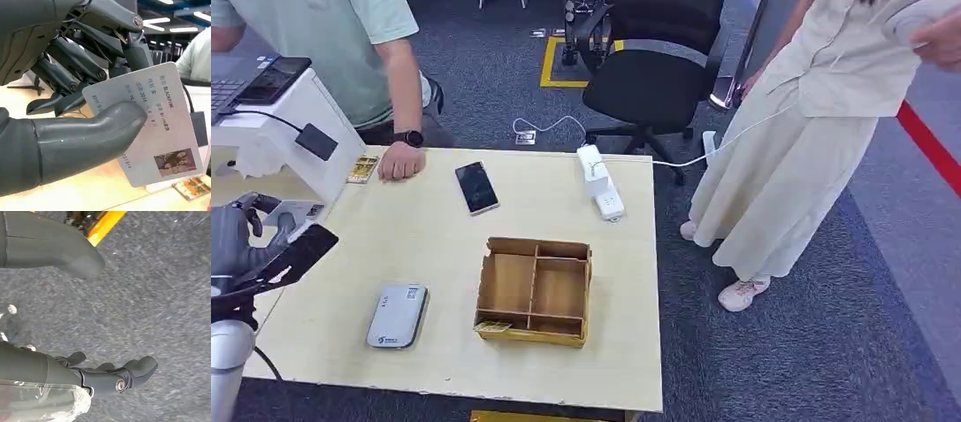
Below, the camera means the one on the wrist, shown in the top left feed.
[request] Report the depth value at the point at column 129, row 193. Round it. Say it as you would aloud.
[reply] Forty-two centimetres
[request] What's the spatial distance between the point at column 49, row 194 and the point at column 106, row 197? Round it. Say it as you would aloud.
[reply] Twelve centimetres
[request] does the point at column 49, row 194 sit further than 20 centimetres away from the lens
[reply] Yes
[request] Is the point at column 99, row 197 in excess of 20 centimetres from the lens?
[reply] Yes
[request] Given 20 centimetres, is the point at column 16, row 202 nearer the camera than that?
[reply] No
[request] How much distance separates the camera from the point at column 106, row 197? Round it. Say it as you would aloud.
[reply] Forty centimetres
